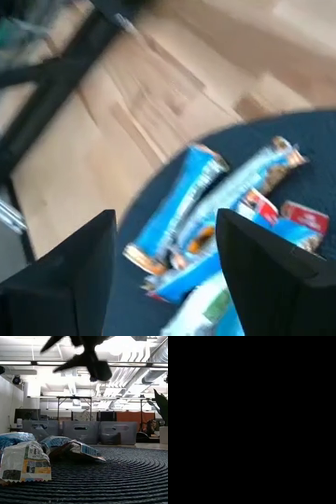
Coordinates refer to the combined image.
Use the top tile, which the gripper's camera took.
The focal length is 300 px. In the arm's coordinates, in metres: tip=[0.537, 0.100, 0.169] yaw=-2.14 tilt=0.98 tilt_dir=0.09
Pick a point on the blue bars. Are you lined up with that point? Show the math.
Blue bars: pixel (207, 224)
Spot straight below the gripper: (302, 252)
Error right in the image ≈ -0.058 m
Error up in the image ≈ 0.024 m
Image right, in the arm's axes = (cos(yaw), sin(yaw)) = (cos(-2.14), sin(-2.14)) = (-0.539, -0.842)
Image up, in the arm's axes = (-sin(yaw), cos(yaw)) = (0.842, -0.539)
Move = error right × image right + error up × image up = -0.058 × (-0.539, -0.842) + 0.024 × (0.842, -0.539) = (0.051, 0.036) m
Goal = tip + move = (0.537, 0.100) + (0.051, 0.036) = (0.588, 0.136) m
Distance to move = √(0.051² + 0.036²) = 0.062 m
Lined up (within 0.02 m)? 0.062 ≥ 0.02, so no
